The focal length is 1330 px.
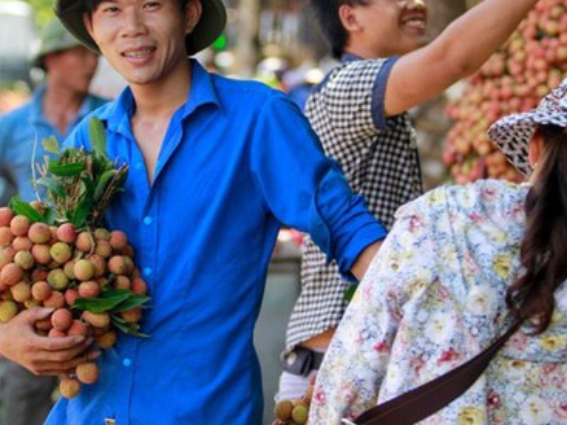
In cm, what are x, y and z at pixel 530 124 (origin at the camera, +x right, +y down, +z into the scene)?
(50, -18, 273)

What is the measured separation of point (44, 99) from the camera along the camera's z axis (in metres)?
6.22

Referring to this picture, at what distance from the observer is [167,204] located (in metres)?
3.19

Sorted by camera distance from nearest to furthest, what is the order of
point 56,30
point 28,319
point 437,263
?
point 437,263 < point 28,319 < point 56,30

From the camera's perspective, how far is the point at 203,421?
3111 millimetres

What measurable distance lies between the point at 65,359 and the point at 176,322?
0.90 feet

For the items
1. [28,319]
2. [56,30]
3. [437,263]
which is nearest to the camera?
[437,263]

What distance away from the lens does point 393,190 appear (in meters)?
3.85

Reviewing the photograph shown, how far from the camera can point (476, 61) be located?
3242 millimetres

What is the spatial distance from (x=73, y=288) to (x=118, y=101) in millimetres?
527

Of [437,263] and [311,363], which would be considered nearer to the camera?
[437,263]

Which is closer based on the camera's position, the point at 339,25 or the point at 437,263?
the point at 437,263

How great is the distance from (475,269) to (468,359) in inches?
6.6

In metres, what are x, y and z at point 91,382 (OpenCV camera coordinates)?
(-0.45, 0.40, 3.16)

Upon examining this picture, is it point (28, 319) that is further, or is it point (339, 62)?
point (339, 62)

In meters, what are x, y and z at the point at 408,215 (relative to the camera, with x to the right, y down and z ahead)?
(0.24, 0.01, 2.57)

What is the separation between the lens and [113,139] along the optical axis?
3.34 meters

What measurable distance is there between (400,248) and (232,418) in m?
0.81

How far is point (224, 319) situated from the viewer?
3181 mm

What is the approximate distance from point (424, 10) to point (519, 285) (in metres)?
1.70

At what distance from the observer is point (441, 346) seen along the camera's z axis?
2518mm

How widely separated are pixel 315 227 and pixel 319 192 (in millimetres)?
90

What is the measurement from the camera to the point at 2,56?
22747 mm
